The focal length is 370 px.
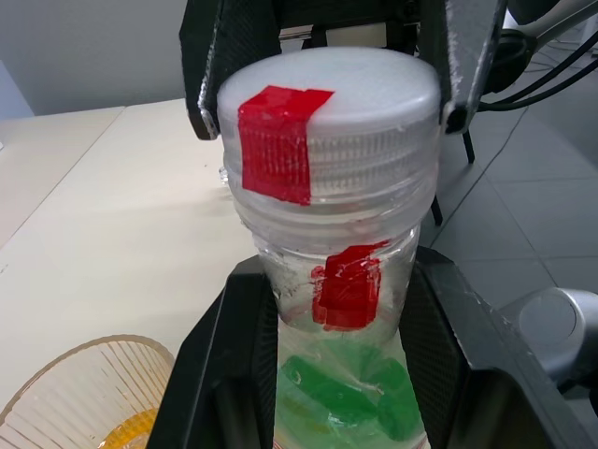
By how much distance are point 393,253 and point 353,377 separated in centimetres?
4.2

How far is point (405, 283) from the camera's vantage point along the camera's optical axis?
7.4 cm

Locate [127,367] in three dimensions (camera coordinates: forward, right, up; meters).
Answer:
(0.165, -0.077, -0.065)

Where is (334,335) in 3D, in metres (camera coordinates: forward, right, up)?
(0.077, 0.008, -0.023)

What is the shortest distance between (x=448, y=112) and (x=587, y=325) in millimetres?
362

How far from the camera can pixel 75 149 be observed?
0.526 m

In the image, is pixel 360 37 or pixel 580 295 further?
pixel 580 295

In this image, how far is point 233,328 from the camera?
2.54 inches

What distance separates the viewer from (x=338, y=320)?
0.234 ft

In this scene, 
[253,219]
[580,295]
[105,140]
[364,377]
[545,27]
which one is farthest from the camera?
[105,140]

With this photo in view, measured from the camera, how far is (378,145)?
5.1 centimetres

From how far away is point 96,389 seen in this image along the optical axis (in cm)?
16.4

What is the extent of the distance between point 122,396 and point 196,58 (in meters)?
0.164

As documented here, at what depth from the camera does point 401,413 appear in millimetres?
95

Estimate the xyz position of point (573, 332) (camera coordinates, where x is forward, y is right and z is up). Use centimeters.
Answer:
(32.3, 24.4, -9.6)

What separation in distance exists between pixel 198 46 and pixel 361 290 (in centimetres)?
5.2

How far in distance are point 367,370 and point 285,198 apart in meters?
0.054

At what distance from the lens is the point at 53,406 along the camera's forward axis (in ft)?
0.489

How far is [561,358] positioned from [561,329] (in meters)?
0.025

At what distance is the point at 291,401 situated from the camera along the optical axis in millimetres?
96

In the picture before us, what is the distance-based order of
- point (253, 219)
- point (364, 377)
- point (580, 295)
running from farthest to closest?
1. point (580, 295)
2. point (364, 377)
3. point (253, 219)

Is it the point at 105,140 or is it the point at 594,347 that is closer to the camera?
the point at 594,347

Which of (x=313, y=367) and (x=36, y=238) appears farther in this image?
(x=36, y=238)
